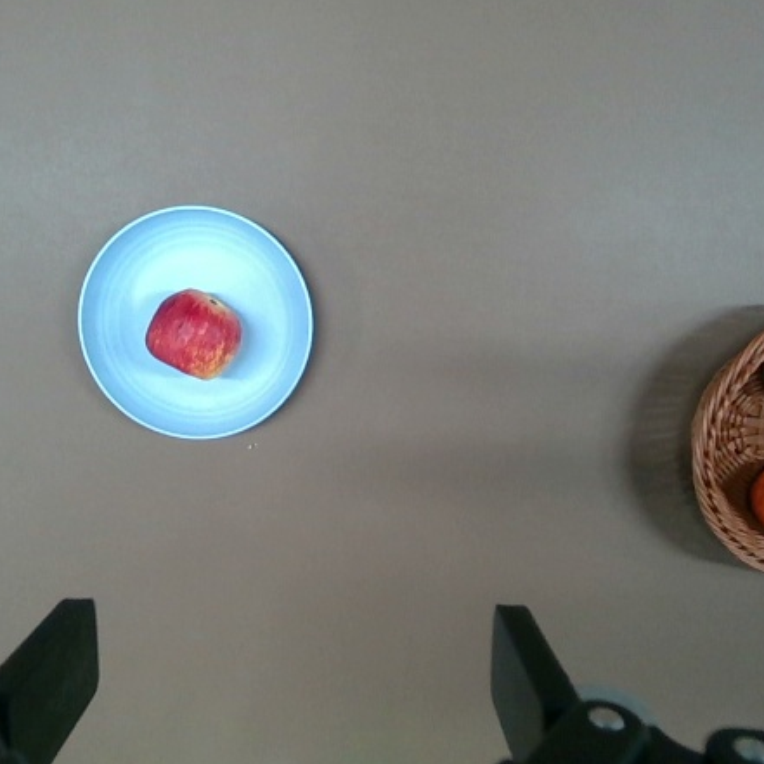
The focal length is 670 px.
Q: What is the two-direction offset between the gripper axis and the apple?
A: left by 4 in, then up by 3 in
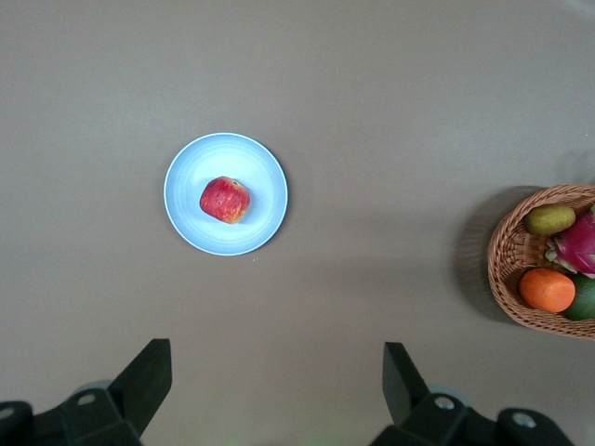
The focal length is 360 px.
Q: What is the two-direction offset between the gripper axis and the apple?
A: left by 4 in, then up by 3 in
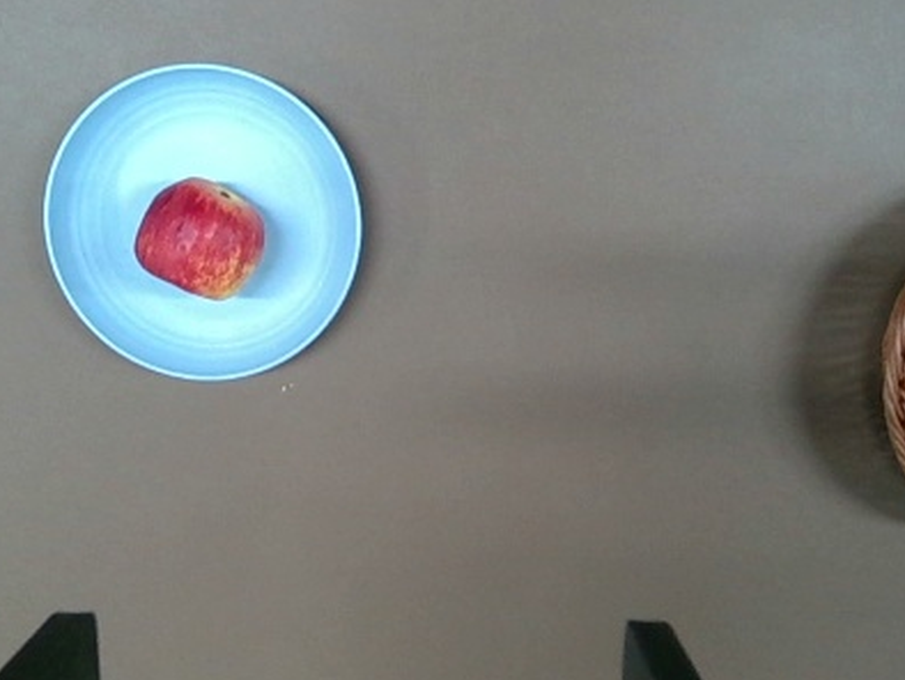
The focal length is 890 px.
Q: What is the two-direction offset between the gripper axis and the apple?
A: left by 5 in, then up by 3 in
